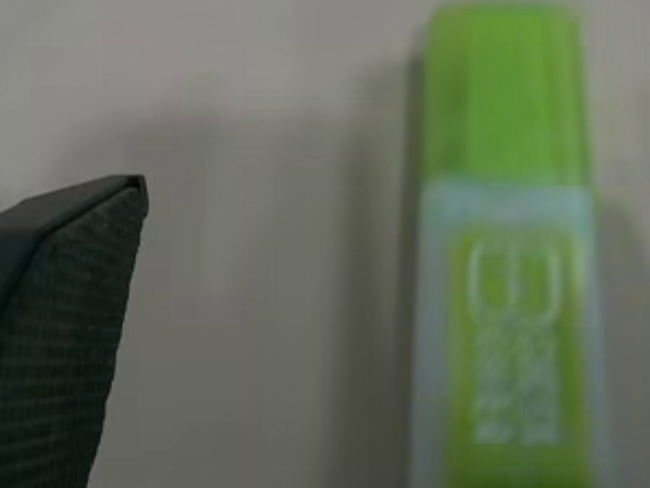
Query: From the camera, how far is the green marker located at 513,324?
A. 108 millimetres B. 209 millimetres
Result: A
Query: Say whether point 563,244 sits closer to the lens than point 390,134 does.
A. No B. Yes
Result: B
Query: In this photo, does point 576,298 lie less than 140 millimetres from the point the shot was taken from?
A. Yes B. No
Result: A
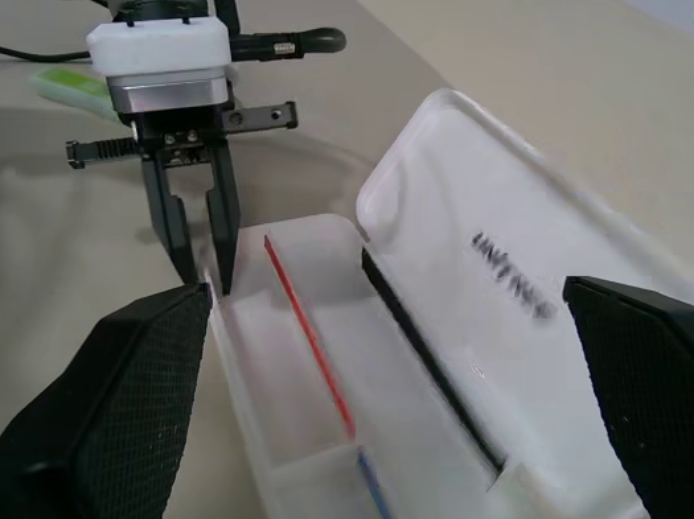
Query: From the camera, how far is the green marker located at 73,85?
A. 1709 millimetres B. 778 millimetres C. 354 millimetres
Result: C
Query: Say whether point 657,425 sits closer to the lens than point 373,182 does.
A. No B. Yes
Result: B
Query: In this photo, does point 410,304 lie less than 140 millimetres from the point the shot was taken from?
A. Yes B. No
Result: B
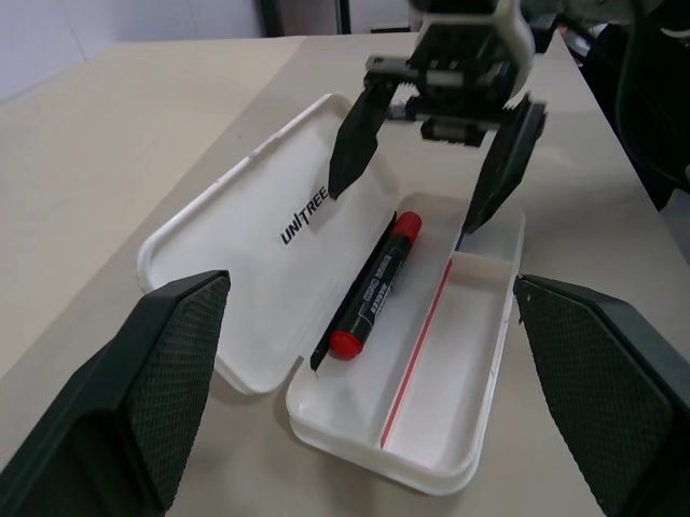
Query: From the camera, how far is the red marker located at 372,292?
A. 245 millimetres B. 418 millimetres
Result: A
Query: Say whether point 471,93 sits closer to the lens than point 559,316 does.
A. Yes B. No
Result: B
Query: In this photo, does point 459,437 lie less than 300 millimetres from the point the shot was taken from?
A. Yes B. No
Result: A
